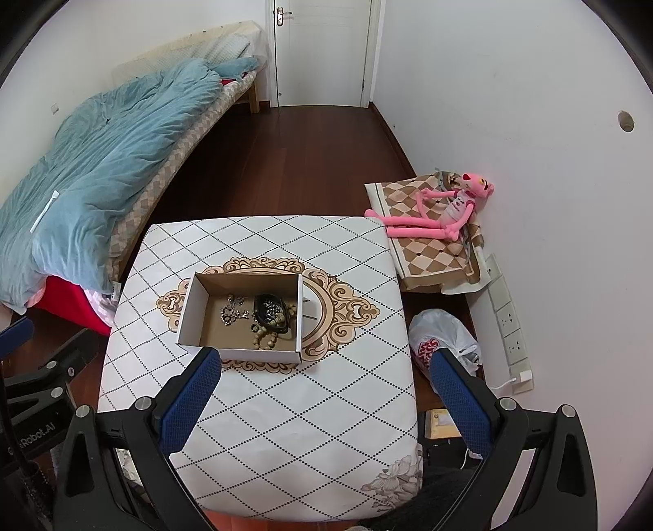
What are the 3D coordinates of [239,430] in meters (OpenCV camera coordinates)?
(-0.125, 0.225, 0.305)

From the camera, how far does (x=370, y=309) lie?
16.55 inches

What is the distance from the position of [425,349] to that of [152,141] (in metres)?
1.082

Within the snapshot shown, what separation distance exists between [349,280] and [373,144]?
1515mm

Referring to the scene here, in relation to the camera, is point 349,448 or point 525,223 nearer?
point 349,448

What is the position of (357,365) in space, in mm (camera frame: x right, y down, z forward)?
(51, 136, 369)

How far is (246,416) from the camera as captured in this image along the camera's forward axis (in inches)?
12.54

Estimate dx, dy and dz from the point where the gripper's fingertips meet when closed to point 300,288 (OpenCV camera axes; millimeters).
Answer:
(-35, -20, 227)

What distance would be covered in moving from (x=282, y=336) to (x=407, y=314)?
0.606 meters

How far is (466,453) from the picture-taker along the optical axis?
56.7 cm

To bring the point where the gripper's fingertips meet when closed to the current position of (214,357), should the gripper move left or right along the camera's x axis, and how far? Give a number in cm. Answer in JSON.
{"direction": "left", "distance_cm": 5.1}

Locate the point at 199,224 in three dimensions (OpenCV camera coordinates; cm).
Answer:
(-28.6, -12.1, 51.6)

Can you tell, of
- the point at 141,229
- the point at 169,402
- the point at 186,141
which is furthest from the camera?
the point at 186,141

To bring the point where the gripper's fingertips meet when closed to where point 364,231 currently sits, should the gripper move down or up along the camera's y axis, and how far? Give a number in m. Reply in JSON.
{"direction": "up", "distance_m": 0.132}

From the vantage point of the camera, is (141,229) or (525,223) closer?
(525,223)

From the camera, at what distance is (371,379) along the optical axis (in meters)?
0.357

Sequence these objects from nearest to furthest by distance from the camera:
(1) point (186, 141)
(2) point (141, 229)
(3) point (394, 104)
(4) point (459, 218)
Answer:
1. (2) point (141, 229)
2. (4) point (459, 218)
3. (1) point (186, 141)
4. (3) point (394, 104)

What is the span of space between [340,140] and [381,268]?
4.875ft

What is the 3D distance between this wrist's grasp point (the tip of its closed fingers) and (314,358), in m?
0.260

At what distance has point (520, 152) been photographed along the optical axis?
0.472m

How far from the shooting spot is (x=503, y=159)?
554mm

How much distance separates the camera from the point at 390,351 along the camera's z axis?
381 millimetres

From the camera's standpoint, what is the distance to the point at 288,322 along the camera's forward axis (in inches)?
14.93

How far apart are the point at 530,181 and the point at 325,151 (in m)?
1.295

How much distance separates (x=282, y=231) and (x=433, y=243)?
54.0 centimetres

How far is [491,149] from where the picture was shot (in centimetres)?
59.7

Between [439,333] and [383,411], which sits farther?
[439,333]
